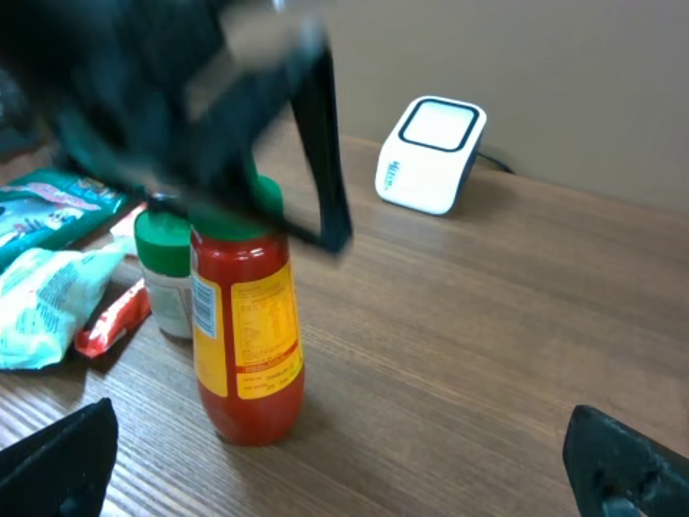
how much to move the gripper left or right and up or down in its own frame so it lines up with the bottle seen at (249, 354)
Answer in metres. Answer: Left by 0.045m; down by 0.064m.
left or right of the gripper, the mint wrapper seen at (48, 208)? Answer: Left.
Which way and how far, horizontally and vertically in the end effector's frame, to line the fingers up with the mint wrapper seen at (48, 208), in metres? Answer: Left by 0.274m; down by 0.066m.
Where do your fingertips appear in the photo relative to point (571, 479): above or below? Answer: Above.
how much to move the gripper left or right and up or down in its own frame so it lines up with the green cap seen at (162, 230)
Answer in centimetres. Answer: Left by 11.1cm; down by 3.3cm.
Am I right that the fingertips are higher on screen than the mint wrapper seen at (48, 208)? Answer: No.
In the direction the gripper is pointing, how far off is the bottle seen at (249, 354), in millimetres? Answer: Approximately 112mm.
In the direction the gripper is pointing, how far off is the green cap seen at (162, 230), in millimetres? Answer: Approximately 194mm.
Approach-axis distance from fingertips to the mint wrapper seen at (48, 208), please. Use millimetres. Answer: Approximately 333mm.
